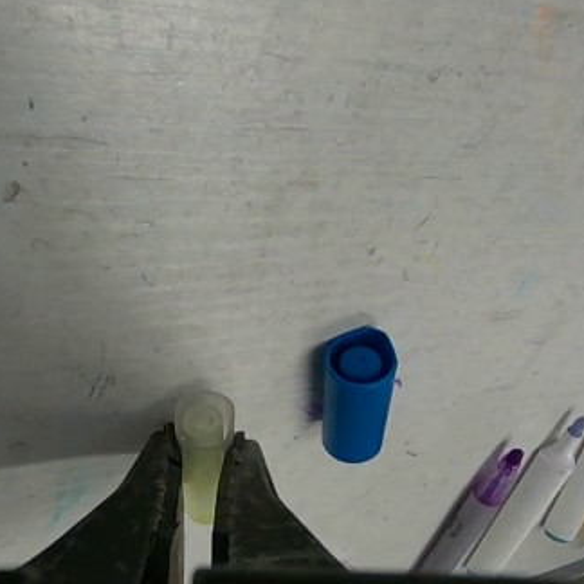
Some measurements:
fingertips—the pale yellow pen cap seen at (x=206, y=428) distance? approximately 0.012 m
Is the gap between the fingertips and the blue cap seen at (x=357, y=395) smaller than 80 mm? yes
